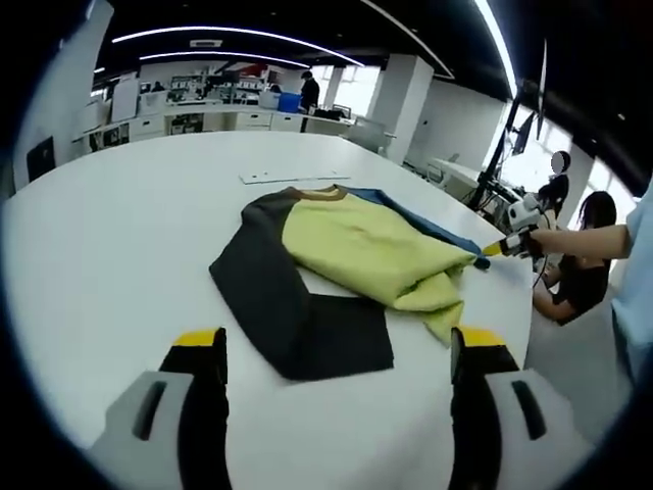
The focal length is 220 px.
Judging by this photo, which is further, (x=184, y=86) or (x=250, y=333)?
(x=184, y=86)

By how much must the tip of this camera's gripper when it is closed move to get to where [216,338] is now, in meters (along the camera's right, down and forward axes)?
(-0.057, -0.002, -0.038)

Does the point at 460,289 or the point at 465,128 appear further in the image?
the point at 465,128

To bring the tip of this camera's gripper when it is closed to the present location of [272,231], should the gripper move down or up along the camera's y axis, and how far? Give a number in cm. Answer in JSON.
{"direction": "up", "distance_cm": 6.2}

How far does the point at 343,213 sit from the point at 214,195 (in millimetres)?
235

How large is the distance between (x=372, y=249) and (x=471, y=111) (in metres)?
5.22

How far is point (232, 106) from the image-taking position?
6.842 ft

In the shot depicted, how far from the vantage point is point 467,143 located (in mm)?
3787

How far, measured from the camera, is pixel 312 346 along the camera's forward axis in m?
0.17

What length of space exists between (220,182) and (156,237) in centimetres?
20.0

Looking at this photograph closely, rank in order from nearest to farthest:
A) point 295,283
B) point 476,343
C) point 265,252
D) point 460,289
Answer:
1. point 476,343
2. point 295,283
3. point 265,252
4. point 460,289

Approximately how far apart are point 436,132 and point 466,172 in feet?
9.24

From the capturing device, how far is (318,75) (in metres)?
5.61

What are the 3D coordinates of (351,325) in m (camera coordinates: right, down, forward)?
(0.014, 0.085, 0.202)

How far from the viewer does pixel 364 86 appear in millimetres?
4735

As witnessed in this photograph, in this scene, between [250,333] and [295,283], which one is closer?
[250,333]

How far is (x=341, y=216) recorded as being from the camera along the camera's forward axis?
1.207ft

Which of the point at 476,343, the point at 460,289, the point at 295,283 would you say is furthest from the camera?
the point at 460,289

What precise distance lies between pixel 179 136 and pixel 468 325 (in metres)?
1.07

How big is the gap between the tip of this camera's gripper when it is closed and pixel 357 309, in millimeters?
102

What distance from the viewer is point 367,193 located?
1.613 feet

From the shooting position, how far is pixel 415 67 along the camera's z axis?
3035mm

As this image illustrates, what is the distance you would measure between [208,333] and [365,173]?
0.64m

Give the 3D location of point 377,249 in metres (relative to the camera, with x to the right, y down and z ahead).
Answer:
(0.058, 0.014, 0.307)

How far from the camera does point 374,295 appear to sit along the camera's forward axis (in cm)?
22.9

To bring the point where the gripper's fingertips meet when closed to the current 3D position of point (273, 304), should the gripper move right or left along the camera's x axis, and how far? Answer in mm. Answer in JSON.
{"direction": "left", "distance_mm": 55}

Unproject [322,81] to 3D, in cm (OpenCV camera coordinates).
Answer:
(-45.7, -517.0, 561.3)
